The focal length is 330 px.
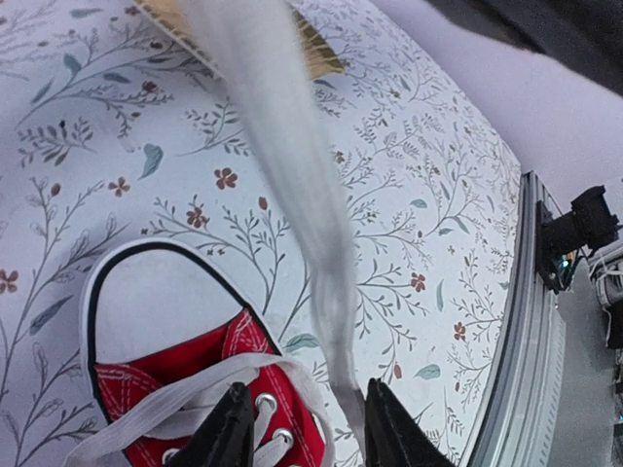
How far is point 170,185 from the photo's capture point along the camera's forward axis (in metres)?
0.19

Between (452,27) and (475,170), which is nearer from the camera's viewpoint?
(475,170)

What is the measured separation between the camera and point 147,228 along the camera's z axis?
168 mm

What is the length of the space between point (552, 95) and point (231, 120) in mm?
618

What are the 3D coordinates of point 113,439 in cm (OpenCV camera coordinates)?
(-6.4, 6.9, 8.1)

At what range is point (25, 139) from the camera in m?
0.14

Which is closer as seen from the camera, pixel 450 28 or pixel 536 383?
pixel 536 383

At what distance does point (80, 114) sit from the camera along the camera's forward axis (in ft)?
0.56

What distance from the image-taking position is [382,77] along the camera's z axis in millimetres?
390

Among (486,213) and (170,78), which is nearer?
(170,78)

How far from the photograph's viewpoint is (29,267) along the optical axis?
0.411 feet

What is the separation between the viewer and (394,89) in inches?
15.47

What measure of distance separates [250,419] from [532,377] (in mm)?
357

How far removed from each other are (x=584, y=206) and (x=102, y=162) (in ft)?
1.88

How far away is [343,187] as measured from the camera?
0.26 meters

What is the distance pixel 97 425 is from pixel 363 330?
0.550ft

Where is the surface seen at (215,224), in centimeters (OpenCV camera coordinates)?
(-5.5, -0.3, 19.1)

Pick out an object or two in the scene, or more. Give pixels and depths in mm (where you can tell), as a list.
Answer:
- metal table rail (531, 322): 337 mm
- taut white lace strand (291, 186)
